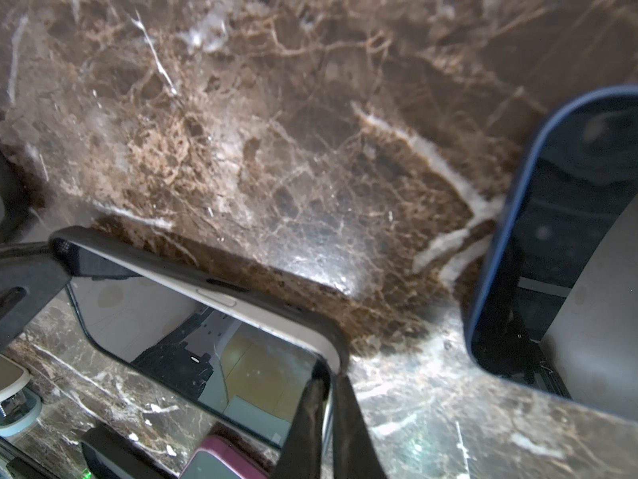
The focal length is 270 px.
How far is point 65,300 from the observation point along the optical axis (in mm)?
175

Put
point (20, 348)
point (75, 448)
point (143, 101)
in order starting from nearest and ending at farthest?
point (143, 101)
point (20, 348)
point (75, 448)

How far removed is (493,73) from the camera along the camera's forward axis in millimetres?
61

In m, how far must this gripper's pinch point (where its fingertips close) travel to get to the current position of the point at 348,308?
0.028

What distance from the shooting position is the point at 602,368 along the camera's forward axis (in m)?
0.065

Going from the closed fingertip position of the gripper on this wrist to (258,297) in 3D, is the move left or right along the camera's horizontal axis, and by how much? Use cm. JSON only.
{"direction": "left", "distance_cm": 2.6}

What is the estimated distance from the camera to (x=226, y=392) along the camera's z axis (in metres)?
0.131

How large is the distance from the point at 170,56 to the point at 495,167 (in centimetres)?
10.6

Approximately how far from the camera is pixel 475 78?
0.206 ft

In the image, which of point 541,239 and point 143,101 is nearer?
point 541,239

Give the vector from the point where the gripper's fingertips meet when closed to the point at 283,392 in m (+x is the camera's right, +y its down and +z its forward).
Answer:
(-0.018, 0.012, 0.022)

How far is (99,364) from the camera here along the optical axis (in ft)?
0.619

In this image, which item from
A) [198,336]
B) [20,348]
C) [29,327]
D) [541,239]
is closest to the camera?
[541,239]

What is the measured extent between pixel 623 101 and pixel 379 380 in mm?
101

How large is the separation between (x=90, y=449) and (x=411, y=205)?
0.302m

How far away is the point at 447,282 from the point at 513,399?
0.045m

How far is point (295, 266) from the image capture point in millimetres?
101

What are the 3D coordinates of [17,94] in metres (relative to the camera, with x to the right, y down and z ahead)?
(-0.134, -0.061, 0.125)

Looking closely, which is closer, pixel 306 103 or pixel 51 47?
pixel 306 103

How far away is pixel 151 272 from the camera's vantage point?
0.113 meters

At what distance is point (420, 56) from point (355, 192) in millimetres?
37

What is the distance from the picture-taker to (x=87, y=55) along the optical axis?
10.3cm

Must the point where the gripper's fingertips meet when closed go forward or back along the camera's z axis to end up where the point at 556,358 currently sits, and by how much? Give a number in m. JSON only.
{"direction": "back", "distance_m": 0.026}

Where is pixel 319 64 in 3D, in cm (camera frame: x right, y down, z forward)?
(0.0, -4.6, 7.5)

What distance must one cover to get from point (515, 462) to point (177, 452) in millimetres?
207

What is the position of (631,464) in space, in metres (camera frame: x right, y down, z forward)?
(0.098, 0.066, 0.080)

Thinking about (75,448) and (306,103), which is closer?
(306,103)
